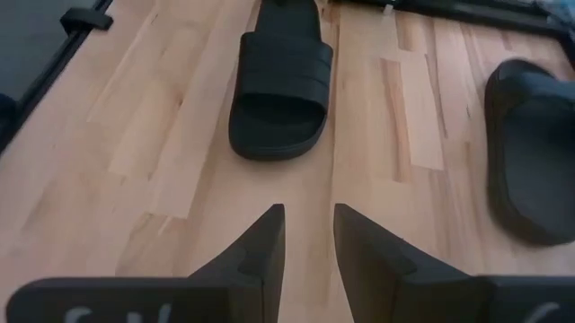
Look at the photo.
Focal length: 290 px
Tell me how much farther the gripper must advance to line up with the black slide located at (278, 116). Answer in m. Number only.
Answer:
0.223
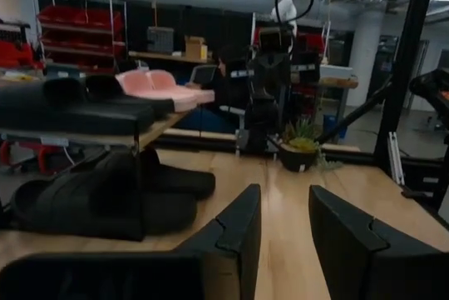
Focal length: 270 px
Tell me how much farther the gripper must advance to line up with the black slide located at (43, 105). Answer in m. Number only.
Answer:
0.234
